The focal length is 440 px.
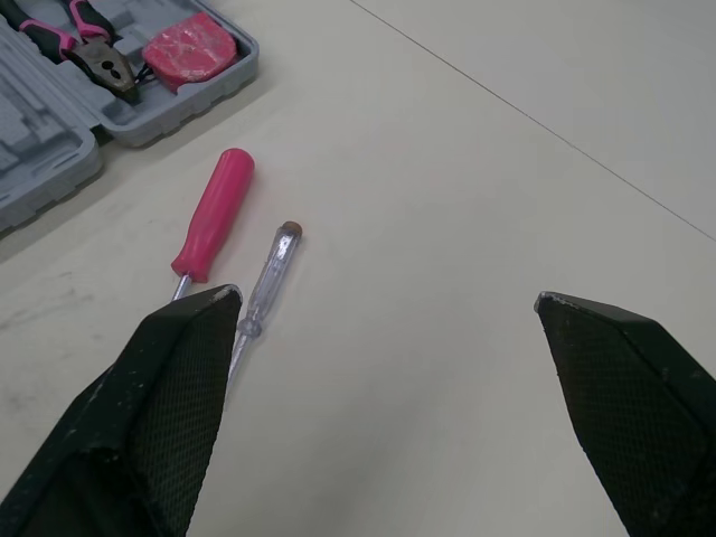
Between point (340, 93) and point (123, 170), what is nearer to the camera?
point (123, 170)

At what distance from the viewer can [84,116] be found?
10.59 inches

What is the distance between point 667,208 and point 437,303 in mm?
180

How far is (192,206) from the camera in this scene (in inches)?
10.57

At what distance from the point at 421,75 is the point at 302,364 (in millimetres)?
234

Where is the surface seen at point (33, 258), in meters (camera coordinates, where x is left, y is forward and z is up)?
(0.184, 0.246, 0.007)

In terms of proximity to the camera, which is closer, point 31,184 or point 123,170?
point 31,184

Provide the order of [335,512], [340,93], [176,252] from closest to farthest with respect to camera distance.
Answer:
[335,512], [176,252], [340,93]

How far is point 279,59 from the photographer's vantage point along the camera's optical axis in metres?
0.33

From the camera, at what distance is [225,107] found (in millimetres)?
302

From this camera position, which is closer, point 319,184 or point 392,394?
point 392,394

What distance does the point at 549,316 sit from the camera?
9.7cm

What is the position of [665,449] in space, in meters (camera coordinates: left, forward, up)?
(-0.044, 0.062, -0.025)

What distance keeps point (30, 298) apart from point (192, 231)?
94 mm

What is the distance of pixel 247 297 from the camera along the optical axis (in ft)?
0.80

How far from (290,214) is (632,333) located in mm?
221

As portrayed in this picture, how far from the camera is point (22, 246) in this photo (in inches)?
9.80

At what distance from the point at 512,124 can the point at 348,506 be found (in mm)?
269

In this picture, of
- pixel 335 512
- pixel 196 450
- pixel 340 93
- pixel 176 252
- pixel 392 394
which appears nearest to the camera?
pixel 196 450

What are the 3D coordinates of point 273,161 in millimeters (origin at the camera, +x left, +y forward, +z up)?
(55, 285, 71)

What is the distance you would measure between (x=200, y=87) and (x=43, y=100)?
0.10 meters

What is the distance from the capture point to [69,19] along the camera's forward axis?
31.6 cm

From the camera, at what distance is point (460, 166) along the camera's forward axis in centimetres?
29.5
